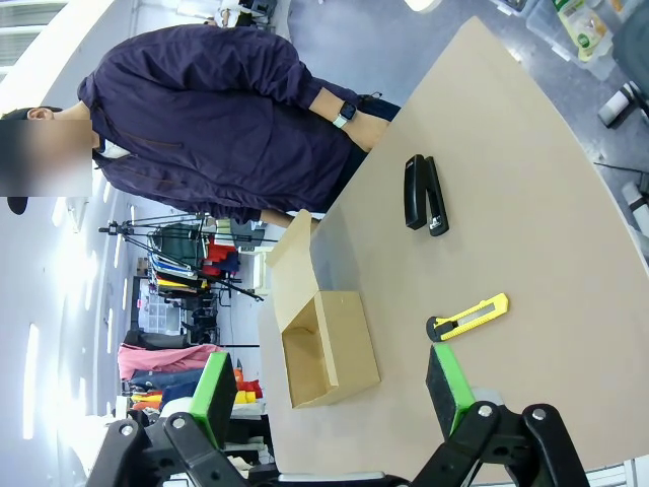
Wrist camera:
The z-distance from the camera to the surface at (607,380) is 263 millimeters.
Comparing how far the surface at (151,333) and the surface at (303,322) are from the camera, the farther is the surface at (151,333).
Of the surface at (433,128) and the surface at (331,106), the camera is farther from the surface at (331,106).
Seen from the camera, of the surface at (454,457) and the surface at (29,347) the further one is the surface at (29,347).
From the surface at (607,380) to the surface at (29,347) it is 3882 millimeters.
Taking depth into account, the surface at (151,333) and the surface at (331,106) are 2065 millimeters apart.
